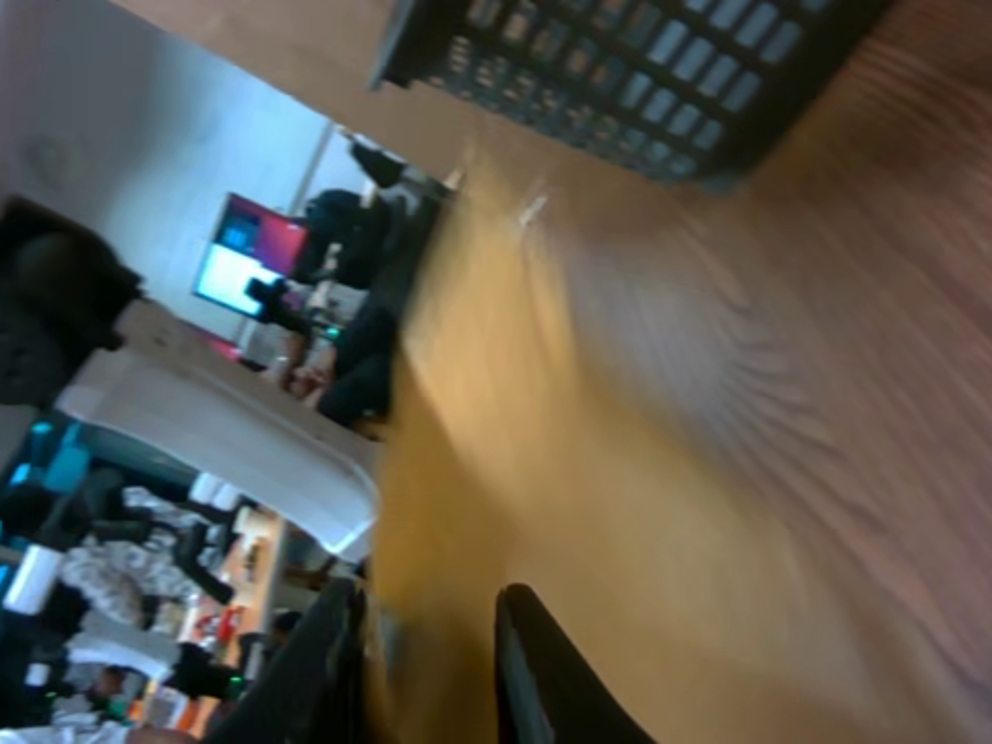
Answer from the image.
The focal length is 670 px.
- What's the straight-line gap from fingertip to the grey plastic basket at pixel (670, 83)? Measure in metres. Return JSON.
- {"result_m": 0.444}
